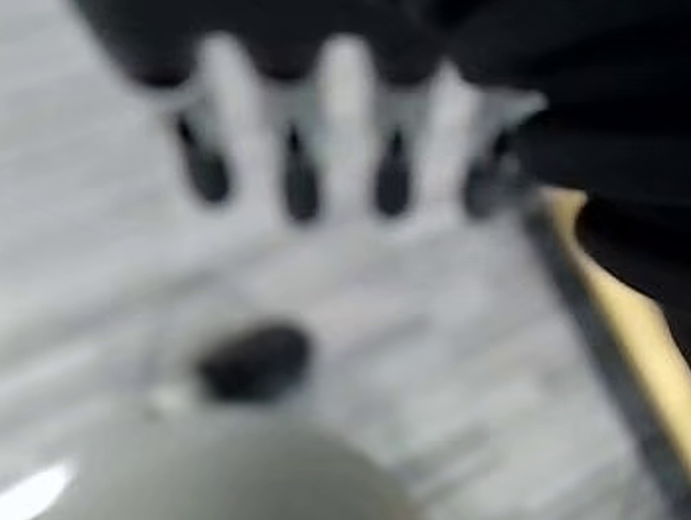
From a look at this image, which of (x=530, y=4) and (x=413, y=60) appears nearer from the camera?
(x=530, y=4)

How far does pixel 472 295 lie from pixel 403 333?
0.277ft

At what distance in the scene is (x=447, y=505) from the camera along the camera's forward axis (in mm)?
550

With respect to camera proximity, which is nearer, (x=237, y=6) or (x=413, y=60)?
(x=237, y=6)

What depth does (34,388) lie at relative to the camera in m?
0.517

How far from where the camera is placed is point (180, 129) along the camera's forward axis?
0.140 metres

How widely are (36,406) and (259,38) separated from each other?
0.498m

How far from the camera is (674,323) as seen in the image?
0.099 metres

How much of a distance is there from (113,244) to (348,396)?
0.815 ft

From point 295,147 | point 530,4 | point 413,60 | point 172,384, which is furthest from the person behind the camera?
point 172,384

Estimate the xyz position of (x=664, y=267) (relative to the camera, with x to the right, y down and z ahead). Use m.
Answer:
(0.044, 0.001, 0.084)

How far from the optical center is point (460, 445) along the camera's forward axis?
0.568 m

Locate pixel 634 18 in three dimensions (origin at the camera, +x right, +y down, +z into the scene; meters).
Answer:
(0.030, -0.025, 0.065)

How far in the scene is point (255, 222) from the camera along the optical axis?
59.0 centimetres

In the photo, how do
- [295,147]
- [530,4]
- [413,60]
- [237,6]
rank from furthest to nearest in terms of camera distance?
[295,147]
[413,60]
[237,6]
[530,4]

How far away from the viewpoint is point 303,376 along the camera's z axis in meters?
0.554

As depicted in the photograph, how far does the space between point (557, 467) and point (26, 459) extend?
47.4 centimetres

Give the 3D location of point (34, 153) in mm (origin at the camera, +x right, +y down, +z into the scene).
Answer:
(-273, -92, 573)

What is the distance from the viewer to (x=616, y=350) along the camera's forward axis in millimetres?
629

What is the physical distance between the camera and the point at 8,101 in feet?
1.911

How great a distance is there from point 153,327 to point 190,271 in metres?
0.059

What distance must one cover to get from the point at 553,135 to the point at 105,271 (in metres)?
0.527

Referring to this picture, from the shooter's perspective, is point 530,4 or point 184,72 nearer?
point 530,4
